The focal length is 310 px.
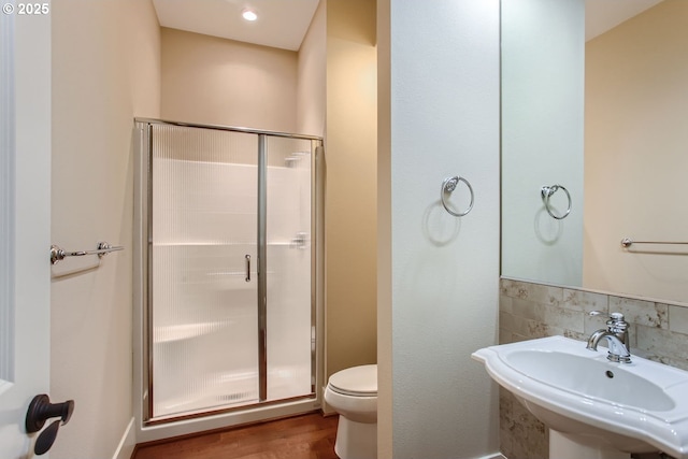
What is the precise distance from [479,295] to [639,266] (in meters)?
0.57

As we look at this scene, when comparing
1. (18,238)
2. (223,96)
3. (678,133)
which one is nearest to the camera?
(18,238)

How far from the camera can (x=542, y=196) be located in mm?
1519

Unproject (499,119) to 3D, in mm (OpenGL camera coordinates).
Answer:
(746, 526, -1512)

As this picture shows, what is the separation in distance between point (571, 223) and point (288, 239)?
165 cm

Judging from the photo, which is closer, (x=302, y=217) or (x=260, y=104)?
(x=302, y=217)

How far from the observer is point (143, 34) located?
2029 millimetres

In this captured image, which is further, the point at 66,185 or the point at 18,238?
the point at 66,185

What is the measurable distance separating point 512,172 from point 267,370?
1944mm

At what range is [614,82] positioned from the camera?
1.21m

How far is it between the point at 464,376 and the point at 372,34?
232 cm

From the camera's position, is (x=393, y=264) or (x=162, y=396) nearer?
(x=393, y=264)

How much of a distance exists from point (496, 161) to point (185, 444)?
92.4 inches

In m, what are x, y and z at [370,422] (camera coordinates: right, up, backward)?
(0.14, -1.00, -1.63)

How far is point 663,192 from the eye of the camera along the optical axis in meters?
1.07

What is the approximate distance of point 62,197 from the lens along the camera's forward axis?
102 cm

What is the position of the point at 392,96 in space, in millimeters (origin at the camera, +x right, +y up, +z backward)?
(203, 554, -1310)

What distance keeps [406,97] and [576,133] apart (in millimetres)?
757

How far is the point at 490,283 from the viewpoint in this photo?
1.50 meters

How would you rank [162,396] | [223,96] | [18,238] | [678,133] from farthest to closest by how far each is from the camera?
[223,96], [162,396], [678,133], [18,238]

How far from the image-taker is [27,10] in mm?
500

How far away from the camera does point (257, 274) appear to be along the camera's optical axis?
218 centimetres

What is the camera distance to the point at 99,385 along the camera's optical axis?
1319mm
